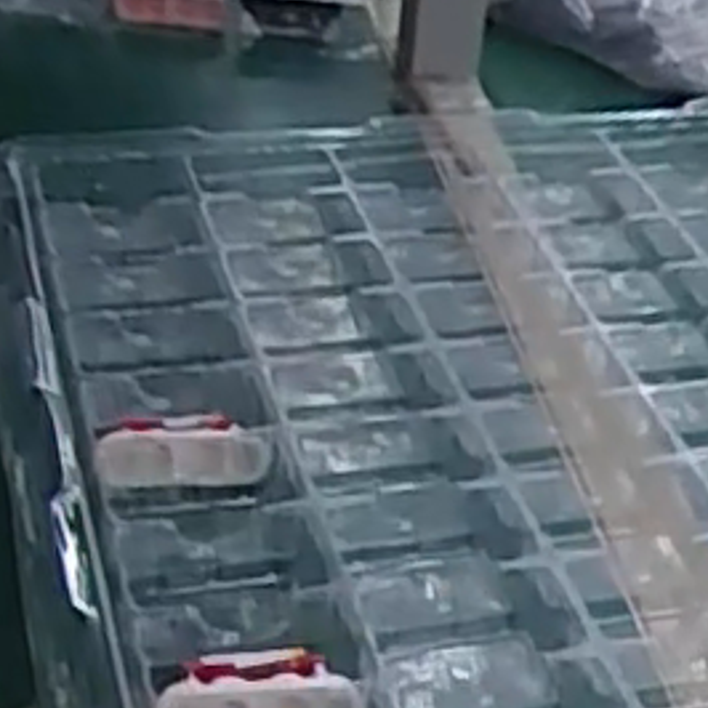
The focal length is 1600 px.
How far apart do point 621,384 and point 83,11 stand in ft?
1.507

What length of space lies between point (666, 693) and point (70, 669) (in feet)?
0.631

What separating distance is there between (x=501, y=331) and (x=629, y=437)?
0.084 meters

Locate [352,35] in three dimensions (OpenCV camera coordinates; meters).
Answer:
(-0.001, -0.184, 0.928)

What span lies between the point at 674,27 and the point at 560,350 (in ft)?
1.078

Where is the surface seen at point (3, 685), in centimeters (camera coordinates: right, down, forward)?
(-10.9, 10.3, 50.0)

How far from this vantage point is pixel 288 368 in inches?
24.71

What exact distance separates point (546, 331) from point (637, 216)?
0.108 metres

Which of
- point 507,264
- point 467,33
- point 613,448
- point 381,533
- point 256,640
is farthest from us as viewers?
point 467,33

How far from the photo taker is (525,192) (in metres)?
0.785

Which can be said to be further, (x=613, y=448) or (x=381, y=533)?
(x=613, y=448)

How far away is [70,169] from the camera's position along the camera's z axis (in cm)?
72.2

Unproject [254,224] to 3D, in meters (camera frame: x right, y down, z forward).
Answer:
(-0.046, -0.059, 0.737)

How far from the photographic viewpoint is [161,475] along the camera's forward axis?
1.924ft

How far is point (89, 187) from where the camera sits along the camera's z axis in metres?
0.717

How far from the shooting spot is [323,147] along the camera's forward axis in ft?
2.499

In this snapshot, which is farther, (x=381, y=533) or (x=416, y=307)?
(x=416, y=307)

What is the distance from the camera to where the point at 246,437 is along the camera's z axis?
1.939 ft

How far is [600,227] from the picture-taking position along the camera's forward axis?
30.26 inches

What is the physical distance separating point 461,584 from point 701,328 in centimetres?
19.2

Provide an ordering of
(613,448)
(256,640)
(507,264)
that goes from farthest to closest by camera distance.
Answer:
(507,264) → (613,448) → (256,640)

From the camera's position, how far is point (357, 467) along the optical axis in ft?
2.014

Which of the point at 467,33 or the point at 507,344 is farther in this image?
the point at 467,33
